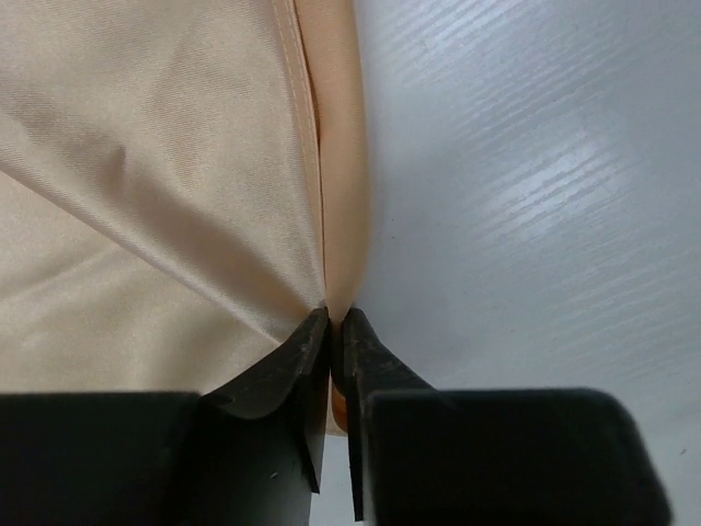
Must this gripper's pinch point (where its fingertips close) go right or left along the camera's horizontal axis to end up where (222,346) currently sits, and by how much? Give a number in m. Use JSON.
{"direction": "left", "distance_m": 0.040}

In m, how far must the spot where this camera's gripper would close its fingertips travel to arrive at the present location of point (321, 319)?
0.023

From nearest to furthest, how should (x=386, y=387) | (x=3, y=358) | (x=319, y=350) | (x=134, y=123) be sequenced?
(x=386, y=387) < (x=319, y=350) < (x=134, y=123) < (x=3, y=358)

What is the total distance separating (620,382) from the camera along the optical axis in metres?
0.152

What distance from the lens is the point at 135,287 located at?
5.48 inches

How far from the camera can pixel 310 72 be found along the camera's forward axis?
11.8cm

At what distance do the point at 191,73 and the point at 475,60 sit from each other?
0.262 feet

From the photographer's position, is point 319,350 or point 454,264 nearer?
point 319,350

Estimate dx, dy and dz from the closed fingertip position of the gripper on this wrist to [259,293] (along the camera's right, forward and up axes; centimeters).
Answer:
(-2.5, -1.0, 0.8)

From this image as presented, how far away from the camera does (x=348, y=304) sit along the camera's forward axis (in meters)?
0.144

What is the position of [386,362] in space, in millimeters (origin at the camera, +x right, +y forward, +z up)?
(7, 94, -20)

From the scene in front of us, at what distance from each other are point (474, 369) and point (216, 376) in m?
0.093

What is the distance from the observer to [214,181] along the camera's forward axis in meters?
0.128

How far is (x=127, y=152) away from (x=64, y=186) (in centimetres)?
2.2

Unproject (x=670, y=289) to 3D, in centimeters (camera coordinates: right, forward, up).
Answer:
(10.4, 13.9, -0.7)

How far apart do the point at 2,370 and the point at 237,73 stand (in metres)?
0.135

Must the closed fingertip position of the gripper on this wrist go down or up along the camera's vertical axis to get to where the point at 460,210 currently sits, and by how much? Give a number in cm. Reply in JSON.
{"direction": "up", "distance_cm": 3.5}

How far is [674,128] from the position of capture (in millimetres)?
123

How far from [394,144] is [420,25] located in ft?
0.107

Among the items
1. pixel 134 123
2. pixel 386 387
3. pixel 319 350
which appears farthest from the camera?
pixel 134 123

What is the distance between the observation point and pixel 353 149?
4.93 inches

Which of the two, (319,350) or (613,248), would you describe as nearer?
(319,350)

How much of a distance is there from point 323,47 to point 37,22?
80mm

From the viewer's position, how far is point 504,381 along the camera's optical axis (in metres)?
0.155

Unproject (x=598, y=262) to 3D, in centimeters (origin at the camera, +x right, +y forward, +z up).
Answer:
(7.9, 13.8, 0.2)

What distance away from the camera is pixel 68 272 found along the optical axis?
0.457 ft
